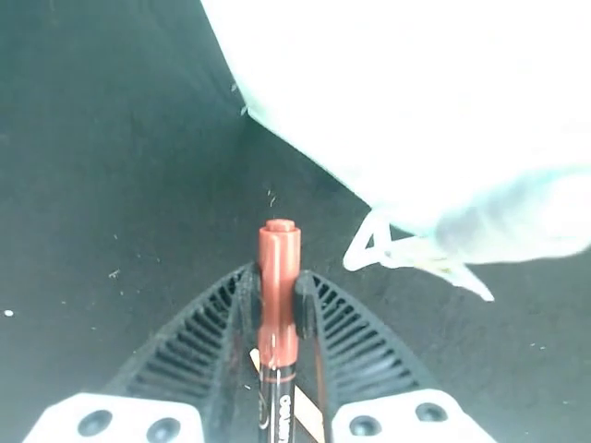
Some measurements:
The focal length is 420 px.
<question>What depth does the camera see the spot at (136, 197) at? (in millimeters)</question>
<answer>About 247 mm.</answer>
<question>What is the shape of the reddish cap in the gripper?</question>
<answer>Roughly cylindrical</answer>
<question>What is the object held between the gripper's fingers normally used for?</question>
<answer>Writing or marking</answer>
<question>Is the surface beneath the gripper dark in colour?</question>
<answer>Yes, it is dark.</answer>
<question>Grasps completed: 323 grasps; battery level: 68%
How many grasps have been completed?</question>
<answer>A total of 323 grasps have been completed.</answer>
